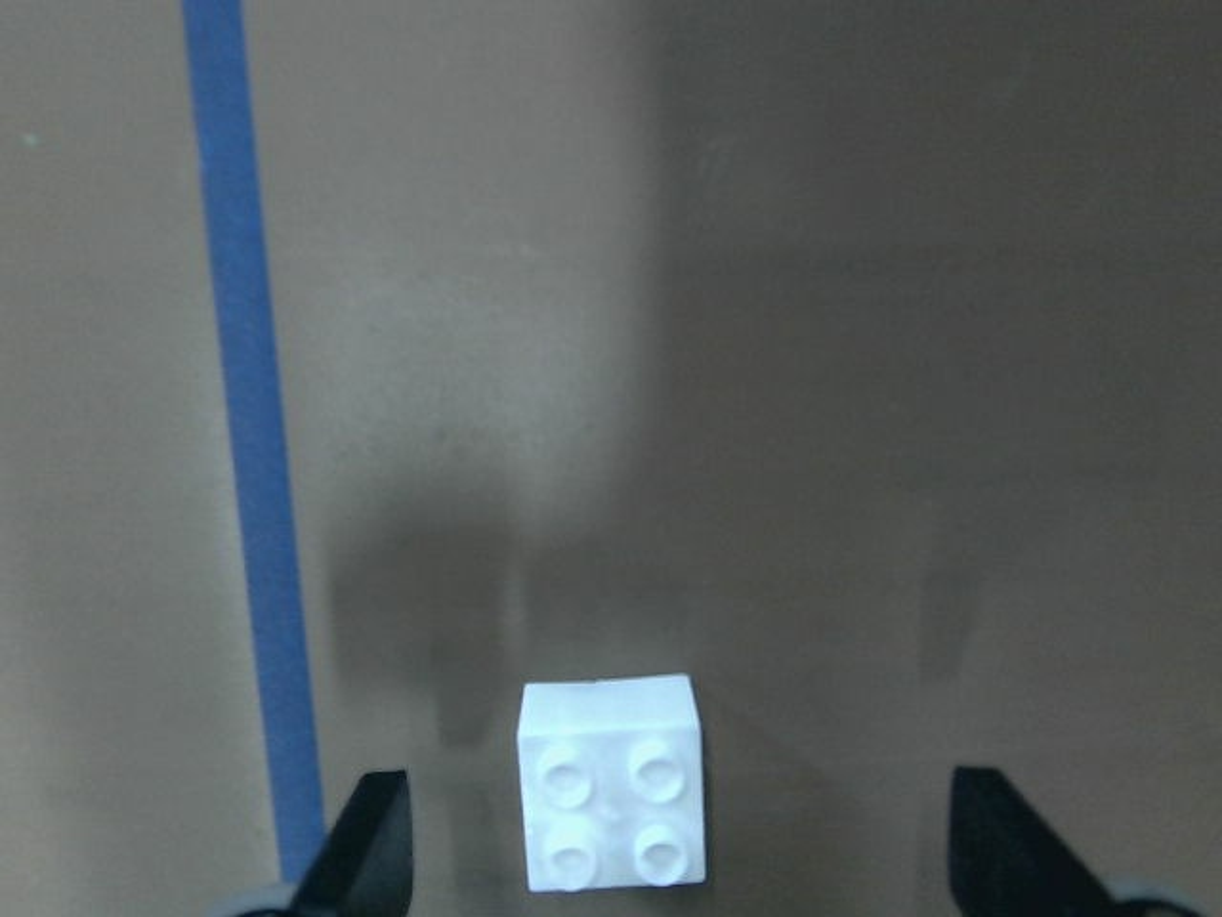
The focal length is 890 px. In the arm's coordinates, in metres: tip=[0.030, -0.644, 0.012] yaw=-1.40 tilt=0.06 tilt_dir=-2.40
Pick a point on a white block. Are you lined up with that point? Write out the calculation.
White block: pixel (608, 749)
Spot straight below the gripper: (684, 779)
Error right in the image ≈ -0.013 m
Error up in the image ≈ 0.006 m
Image right, in the arm's axes = (cos(yaw), sin(yaw)) = (cos(-1.40), sin(-1.40)) = (0.170, -0.985)
Image up, in the arm's axes = (-sin(yaw), cos(yaw)) = (0.985, 0.170)
Move = error right · image right + error up · image up = -0.013 · (0.170, -0.985) + 0.006 · (0.985, 0.170) = (0.004, 0.014) m
Target = tip + move = (0.030, -0.644) + (0.004, 0.014) = (0.034, -0.630) m
Distance to move = √(0.004² + 0.014²) = 0.015 m
Lined up (within 0.02 m)? 0.015 < 0.02, so yes
